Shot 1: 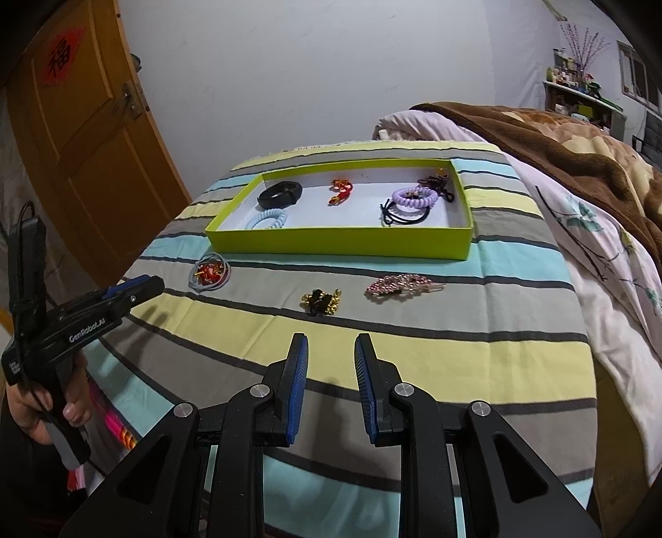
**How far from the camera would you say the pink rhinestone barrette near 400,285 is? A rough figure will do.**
Somewhere near 195 mm.

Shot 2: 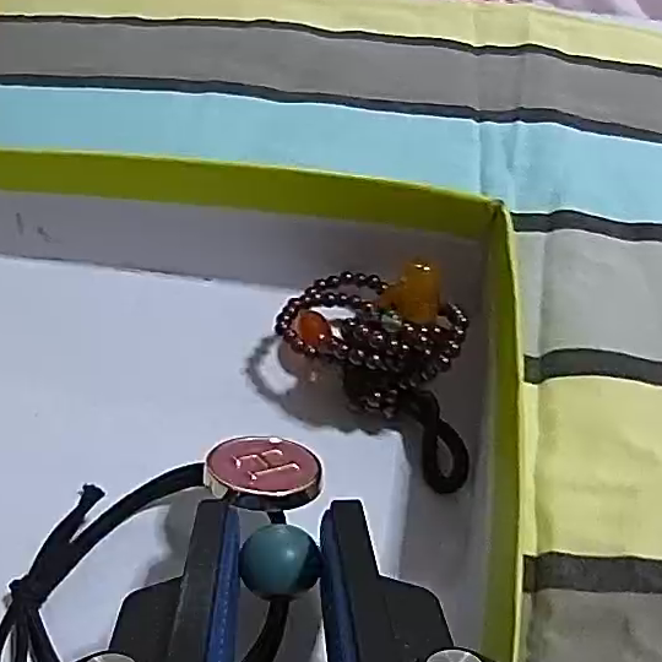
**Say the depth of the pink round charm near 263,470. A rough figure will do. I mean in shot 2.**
Its depth is about 128 mm.

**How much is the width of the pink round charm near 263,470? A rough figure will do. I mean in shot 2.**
Best guess: 20 mm.

